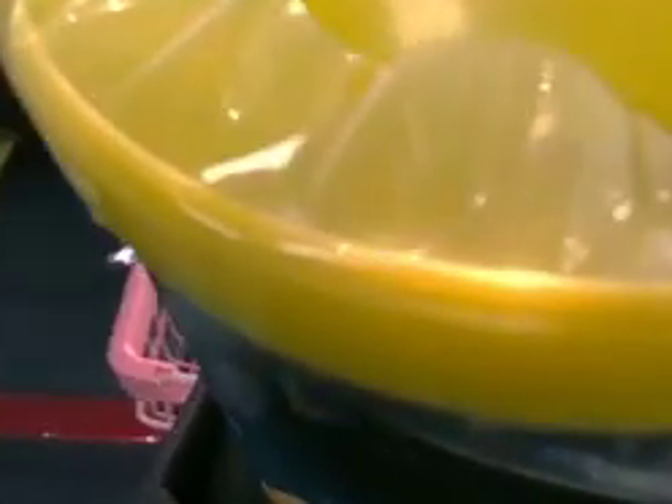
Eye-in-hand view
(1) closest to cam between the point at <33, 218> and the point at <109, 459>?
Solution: The point at <33, 218>.
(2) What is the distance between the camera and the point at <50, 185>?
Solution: Approximately 34.4 inches.
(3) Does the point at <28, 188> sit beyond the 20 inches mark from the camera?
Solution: Yep.
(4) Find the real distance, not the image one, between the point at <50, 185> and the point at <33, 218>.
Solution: Approximately 1.5 inches.
